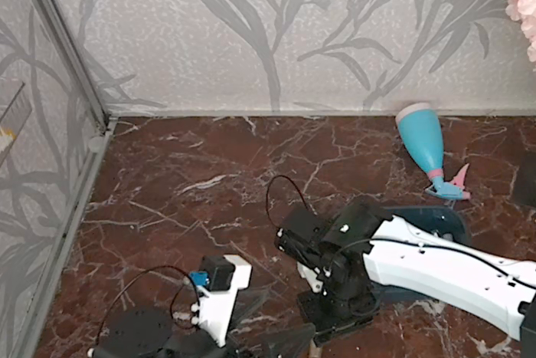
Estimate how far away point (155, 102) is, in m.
1.253
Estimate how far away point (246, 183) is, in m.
1.116
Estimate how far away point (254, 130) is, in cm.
121.1
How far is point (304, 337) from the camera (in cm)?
64.1
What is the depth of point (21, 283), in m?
0.990
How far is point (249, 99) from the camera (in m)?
1.248
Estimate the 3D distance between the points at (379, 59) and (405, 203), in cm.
31.2
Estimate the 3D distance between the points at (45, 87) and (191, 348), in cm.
70.3
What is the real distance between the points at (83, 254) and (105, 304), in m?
0.115
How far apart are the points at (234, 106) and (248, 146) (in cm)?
12.3
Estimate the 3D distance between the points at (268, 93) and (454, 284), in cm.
78.5
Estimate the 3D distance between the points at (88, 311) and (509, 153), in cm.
85.4
